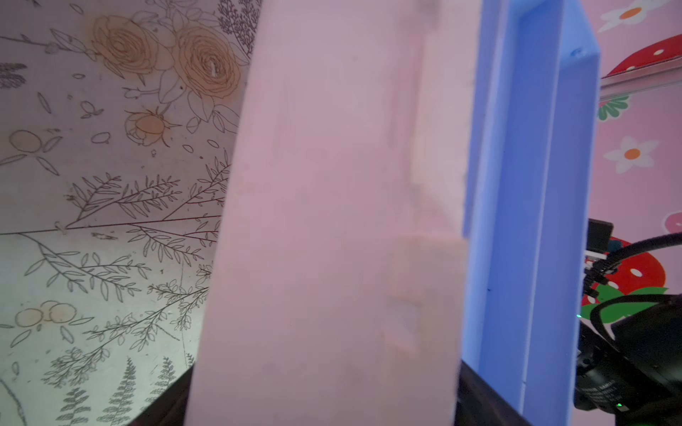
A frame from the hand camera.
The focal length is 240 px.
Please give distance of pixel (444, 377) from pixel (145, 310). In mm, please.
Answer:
roughly 160 mm
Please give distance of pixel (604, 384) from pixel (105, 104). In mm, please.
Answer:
roughly 406 mm
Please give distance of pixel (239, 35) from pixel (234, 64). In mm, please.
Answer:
roughly 20 mm
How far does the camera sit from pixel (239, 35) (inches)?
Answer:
roughly 6.6 in
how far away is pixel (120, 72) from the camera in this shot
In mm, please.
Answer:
roughly 129 mm
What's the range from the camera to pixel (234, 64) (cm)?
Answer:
roughly 16.7 cm
